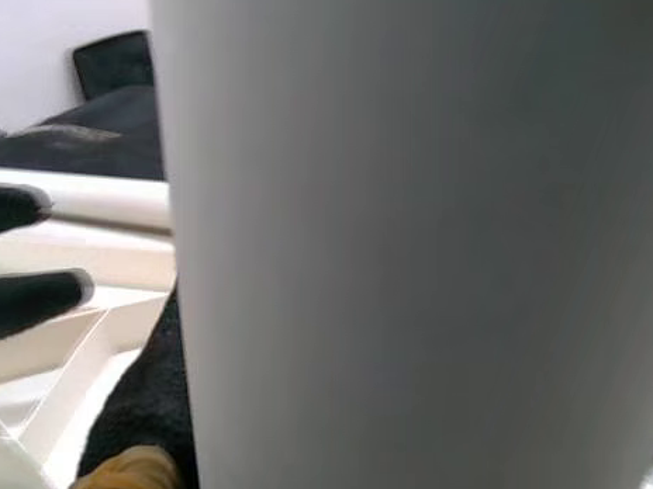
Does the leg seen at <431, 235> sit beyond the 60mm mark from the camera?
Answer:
No
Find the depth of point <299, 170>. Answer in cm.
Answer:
About 4.8cm
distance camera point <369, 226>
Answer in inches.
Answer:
About 1.9in
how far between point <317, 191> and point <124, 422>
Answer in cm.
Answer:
About 4.0cm
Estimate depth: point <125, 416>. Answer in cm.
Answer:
About 6.8cm
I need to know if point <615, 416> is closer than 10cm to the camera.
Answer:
Yes
